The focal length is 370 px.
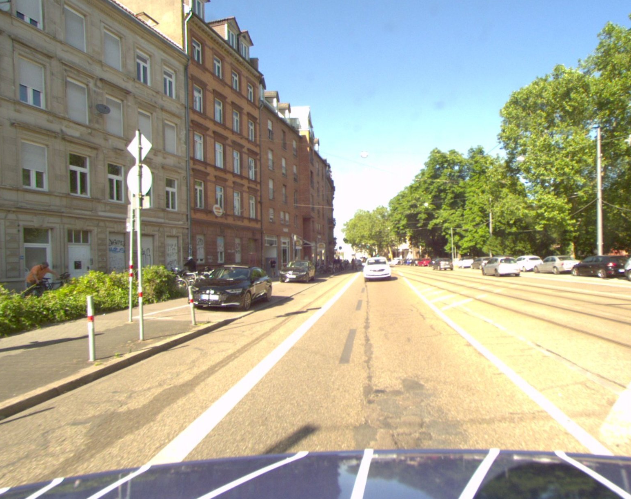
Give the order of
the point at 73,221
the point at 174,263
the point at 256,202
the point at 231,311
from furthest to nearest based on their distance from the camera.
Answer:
the point at 256,202 > the point at 174,263 > the point at 73,221 > the point at 231,311

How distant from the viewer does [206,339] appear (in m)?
8.87

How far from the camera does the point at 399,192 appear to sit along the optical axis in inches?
2817

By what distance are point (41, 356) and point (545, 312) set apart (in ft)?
38.5

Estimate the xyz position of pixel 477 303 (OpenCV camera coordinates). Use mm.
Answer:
(5857, 1915, 12475)

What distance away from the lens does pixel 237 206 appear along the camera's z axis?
1171 inches

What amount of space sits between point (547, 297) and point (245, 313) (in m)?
11.3

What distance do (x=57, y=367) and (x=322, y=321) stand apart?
570cm

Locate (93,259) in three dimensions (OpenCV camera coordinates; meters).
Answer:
(-10.56, 0.55, 20.01)

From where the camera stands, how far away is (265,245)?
3437 centimetres

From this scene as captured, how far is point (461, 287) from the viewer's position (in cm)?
1916

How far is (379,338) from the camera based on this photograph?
314 inches

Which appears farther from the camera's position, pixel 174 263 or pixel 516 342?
pixel 174 263

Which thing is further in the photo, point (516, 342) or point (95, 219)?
point (95, 219)

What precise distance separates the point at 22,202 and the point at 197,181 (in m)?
10.6

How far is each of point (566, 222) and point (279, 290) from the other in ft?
101

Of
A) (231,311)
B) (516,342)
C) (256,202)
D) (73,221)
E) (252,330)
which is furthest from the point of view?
(256,202)

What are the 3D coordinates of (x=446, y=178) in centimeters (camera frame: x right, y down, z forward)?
(2154, -1148, 5806)

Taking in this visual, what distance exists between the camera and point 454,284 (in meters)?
20.9

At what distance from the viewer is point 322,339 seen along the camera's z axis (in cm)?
802

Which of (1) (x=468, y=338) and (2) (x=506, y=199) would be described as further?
(2) (x=506, y=199)

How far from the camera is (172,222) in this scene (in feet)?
80.1

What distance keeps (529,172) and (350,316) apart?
33.3 metres
